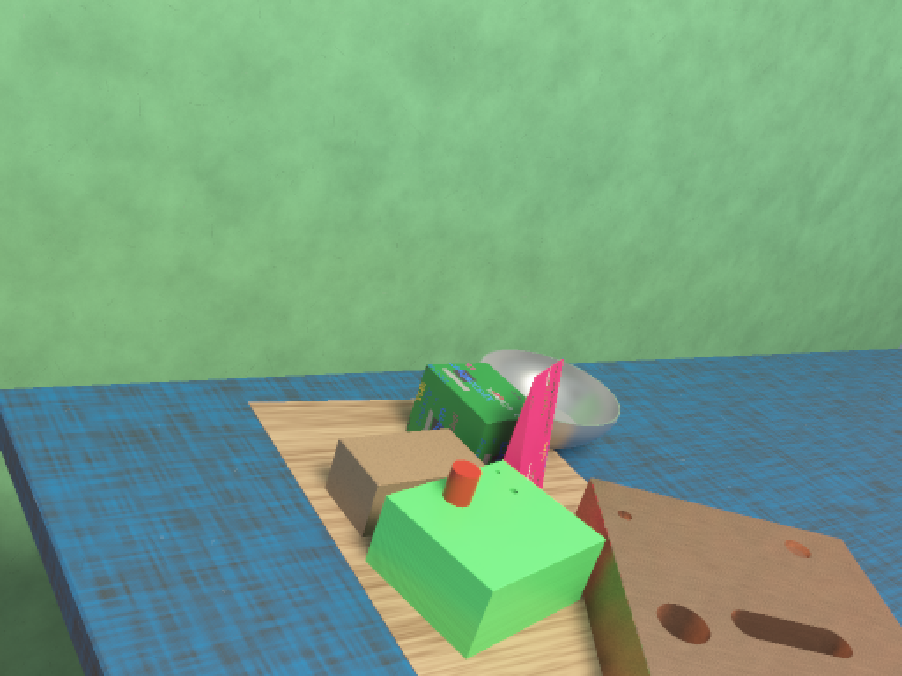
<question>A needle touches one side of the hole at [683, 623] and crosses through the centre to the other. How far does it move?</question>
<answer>1.4in</answer>
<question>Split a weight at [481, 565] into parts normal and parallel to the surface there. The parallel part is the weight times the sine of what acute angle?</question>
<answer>1 deg</answer>
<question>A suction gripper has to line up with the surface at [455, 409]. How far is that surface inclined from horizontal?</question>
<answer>89 deg</answer>
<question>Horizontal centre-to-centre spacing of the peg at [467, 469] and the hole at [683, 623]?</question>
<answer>6.6in</answer>
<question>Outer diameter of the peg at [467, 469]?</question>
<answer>0.8in</answer>
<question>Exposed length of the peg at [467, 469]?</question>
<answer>1.0in</answer>
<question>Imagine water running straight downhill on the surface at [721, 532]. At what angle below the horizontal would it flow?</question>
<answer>0 deg</answer>
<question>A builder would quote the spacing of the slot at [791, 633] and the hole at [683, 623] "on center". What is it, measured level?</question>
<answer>3.3in</answer>
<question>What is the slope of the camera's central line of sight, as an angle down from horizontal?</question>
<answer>23 deg</answer>
